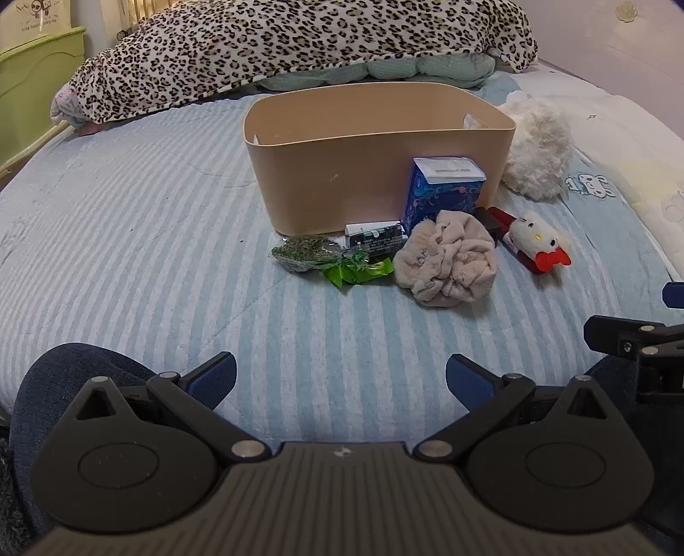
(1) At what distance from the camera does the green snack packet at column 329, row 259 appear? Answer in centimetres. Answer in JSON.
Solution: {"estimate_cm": 28.4}
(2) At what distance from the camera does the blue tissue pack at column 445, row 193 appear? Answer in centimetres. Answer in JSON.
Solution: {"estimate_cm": 27.3}
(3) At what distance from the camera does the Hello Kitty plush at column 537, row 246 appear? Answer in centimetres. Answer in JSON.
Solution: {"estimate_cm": 28.4}
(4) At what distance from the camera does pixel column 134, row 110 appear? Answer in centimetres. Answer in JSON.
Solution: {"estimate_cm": 71.1}
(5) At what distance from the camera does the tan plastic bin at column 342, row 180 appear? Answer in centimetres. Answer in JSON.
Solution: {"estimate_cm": 28.9}
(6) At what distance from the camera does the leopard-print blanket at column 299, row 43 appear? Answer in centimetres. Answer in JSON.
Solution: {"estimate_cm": 64.8}
